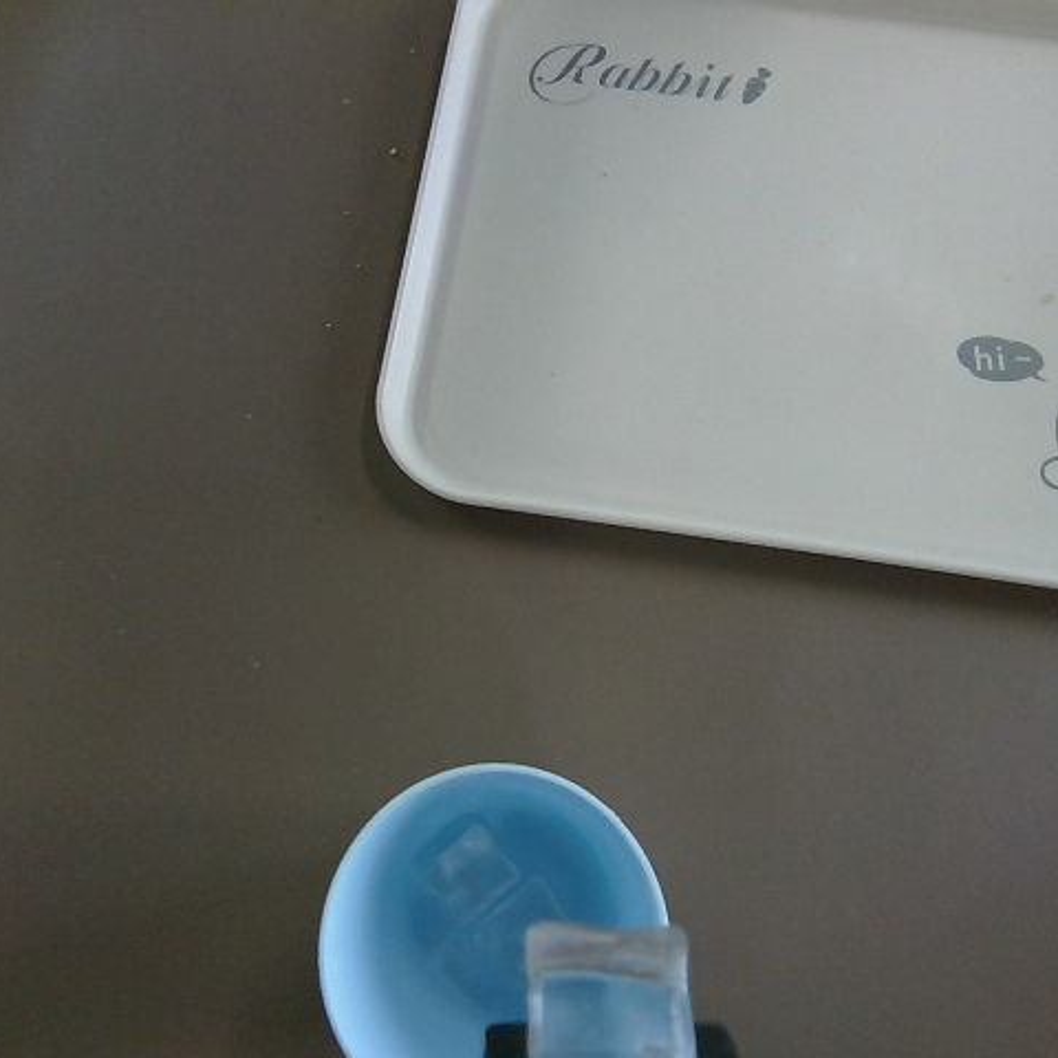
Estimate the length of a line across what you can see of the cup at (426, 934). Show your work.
Physical size ~ 7.3 cm
Edge pixels: (326, 1006), (606, 806)
Size in pixels = sqrt((606 - 326)**2 + (1006 - 806)**2) = 344 px
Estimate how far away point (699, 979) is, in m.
0.295
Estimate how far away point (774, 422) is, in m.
0.339
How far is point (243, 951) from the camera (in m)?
0.299
